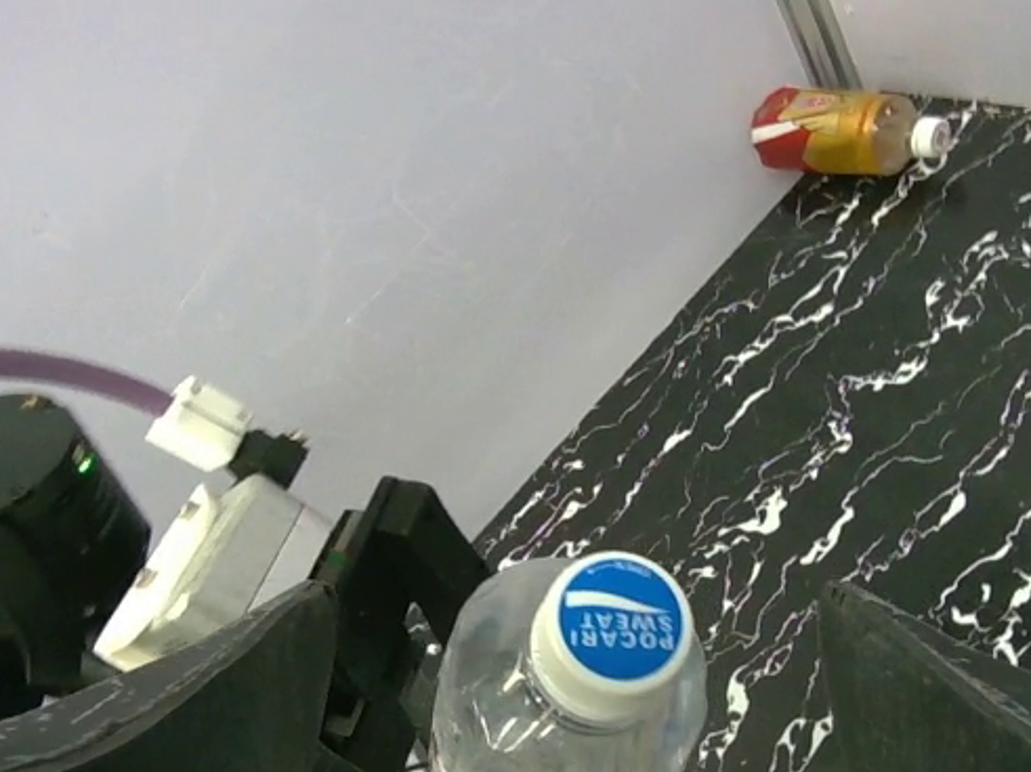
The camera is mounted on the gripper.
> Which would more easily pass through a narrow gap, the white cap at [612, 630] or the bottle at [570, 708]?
the white cap
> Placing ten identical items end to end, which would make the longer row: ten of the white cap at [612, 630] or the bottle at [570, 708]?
the bottle
